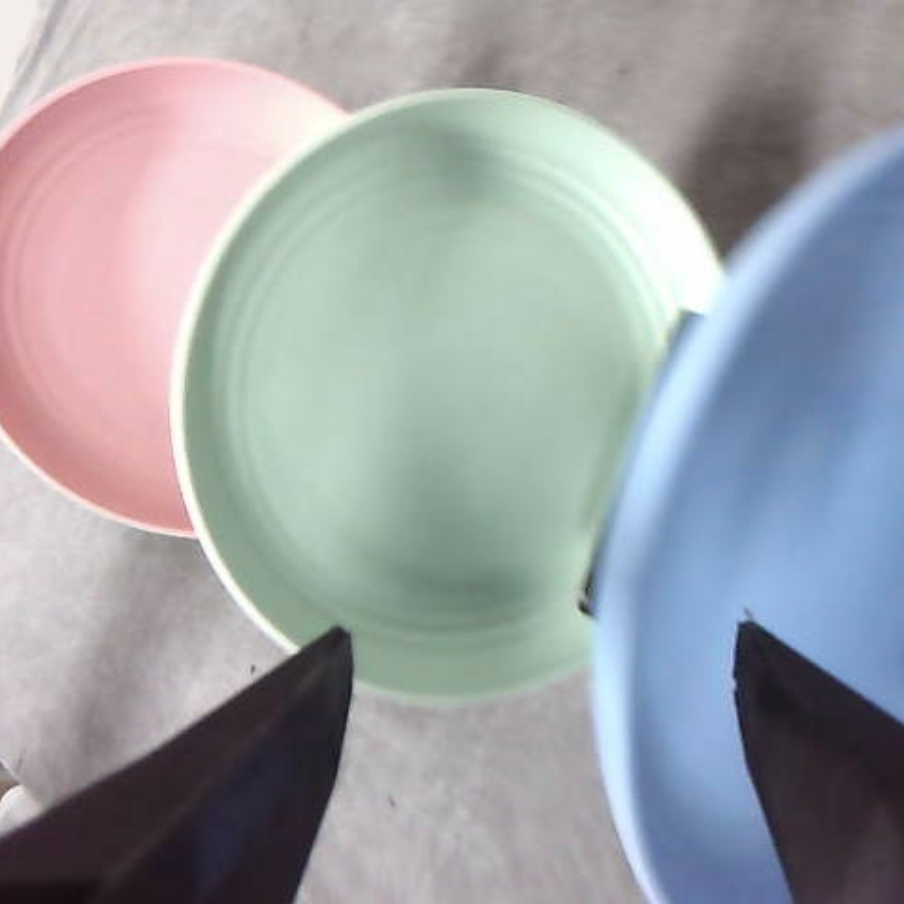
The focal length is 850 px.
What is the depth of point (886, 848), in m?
0.077
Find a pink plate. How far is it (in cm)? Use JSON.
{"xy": [72, 283], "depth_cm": 36.3}
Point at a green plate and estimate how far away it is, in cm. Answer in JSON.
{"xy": [420, 387], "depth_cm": 29.3}
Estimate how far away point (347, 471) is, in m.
0.283
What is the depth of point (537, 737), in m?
0.357
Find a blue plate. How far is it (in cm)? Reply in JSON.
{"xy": [865, 488], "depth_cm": 22.1}
